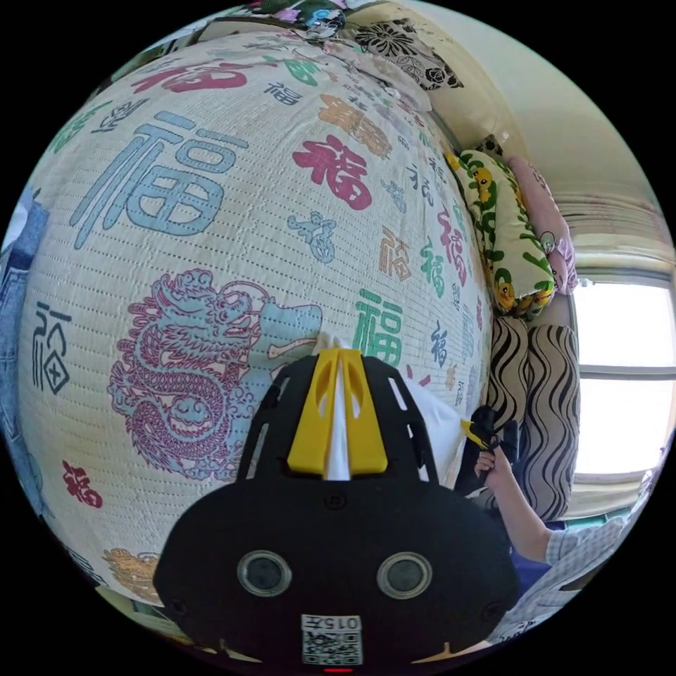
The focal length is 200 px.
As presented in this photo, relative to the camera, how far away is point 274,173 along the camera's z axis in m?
0.15

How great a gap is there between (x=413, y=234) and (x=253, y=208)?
0.28m

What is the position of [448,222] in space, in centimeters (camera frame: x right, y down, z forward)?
(31.0, -34.8, 44.9)

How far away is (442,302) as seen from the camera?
0.37m

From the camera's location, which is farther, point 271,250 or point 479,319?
point 479,319

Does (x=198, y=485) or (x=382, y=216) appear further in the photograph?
(x=382, y=216)

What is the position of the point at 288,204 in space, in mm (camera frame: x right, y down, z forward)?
(-52, -141, 166)

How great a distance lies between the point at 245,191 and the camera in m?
0.14

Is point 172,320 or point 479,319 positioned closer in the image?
point 172,320

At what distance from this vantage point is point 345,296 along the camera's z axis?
21.3cm

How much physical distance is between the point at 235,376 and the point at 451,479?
2.442 ft

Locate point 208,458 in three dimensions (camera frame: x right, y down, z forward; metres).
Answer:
(-0.108, 0.094, 0.125)

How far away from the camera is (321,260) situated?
0.19 meters

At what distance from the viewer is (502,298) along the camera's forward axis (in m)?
0.79

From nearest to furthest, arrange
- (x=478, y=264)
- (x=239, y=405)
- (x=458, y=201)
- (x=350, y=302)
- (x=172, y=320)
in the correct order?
1. (x=172, y=320)
2. (x=239, y=405)
3. (x=350, y=302)
4. (x=458, y=201)
5. (x=478, y=264)

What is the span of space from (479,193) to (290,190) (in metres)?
1.03

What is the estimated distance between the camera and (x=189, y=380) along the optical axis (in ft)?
0.40

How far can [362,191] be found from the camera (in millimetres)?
233

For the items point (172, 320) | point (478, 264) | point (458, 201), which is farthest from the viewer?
point (478, 264)

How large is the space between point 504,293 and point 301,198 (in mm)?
1020

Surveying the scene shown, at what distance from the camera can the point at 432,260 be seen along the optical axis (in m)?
0.35

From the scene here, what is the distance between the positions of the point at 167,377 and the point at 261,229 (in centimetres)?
14.4

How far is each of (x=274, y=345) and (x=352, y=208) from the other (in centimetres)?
19.9
